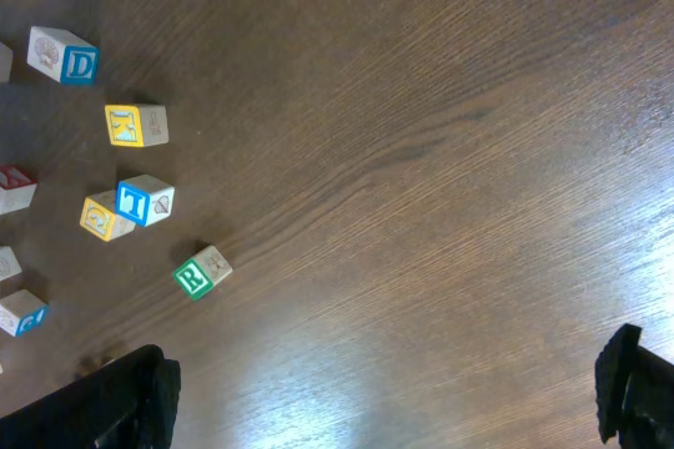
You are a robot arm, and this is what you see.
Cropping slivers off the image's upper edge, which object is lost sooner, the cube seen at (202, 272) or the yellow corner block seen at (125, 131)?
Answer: The yellow corner block
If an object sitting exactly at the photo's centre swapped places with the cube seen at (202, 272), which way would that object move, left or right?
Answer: Left
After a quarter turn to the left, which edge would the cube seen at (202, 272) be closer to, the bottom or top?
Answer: Bottom
